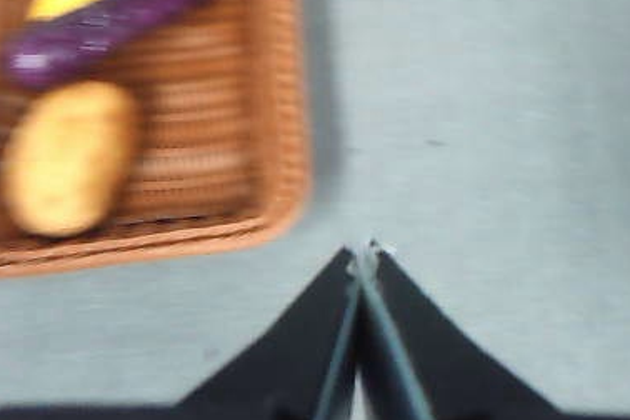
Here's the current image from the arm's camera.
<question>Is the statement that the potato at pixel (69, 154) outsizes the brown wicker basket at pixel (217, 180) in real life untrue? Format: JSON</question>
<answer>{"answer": "yes"}</answer>
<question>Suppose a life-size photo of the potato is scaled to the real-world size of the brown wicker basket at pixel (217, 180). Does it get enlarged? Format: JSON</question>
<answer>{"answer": "yes"}</answer>
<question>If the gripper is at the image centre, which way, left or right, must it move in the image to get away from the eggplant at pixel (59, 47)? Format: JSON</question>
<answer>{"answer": "right"}</answer>
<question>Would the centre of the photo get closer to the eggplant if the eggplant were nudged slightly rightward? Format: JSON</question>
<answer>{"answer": "yes"}</answer>
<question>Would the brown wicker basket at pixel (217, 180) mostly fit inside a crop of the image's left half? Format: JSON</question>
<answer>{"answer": "yes"}</answer>
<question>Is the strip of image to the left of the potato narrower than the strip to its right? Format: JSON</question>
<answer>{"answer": "yes"}</answer>
